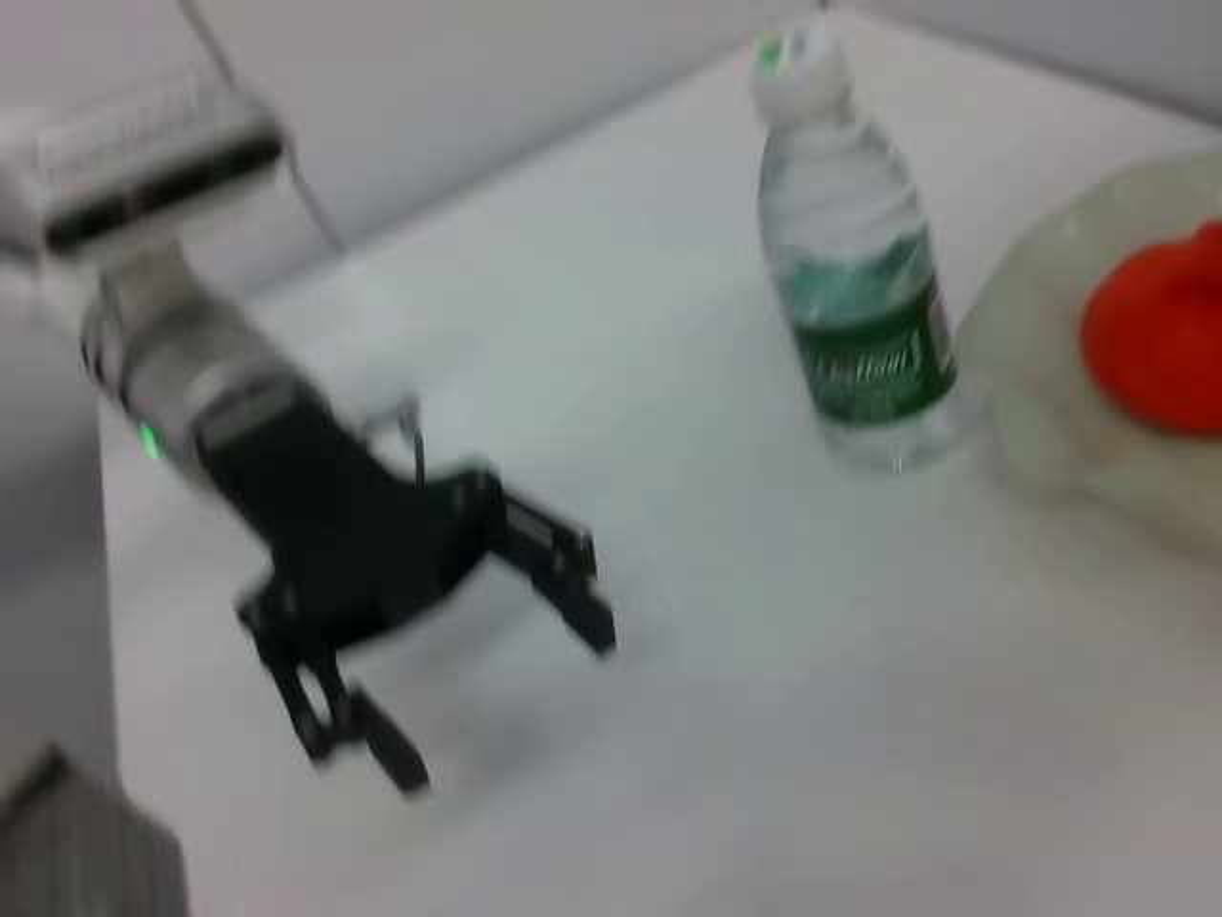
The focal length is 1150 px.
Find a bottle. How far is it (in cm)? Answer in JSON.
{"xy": [842, 220], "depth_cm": 40.6}
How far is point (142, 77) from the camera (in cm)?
73.9
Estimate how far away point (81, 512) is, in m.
0.87
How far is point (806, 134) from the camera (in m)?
0.40
